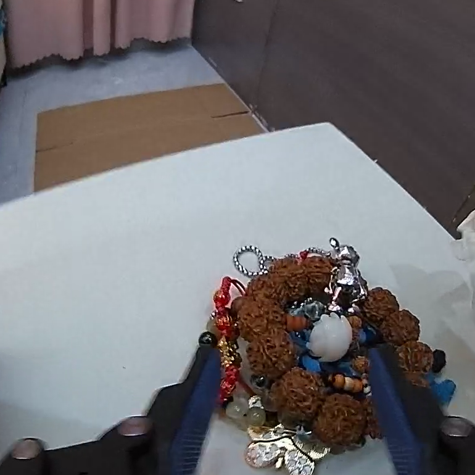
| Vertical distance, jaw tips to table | 3.5 cm |
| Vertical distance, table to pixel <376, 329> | 2.5 cm |
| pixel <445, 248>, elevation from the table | 0.0 cm |
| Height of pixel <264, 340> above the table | 3.1 cm |
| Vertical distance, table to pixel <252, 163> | 0.0 cm |
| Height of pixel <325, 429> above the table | 2.7 cm |
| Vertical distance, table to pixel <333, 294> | 2.6 cm |
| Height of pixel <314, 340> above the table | 3.1 cm |
